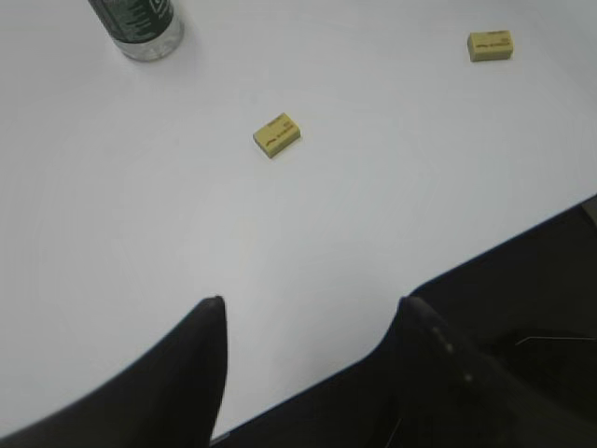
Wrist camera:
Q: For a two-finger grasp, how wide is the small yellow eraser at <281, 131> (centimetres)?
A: 3.2
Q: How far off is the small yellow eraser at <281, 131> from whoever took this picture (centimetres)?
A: 35.8
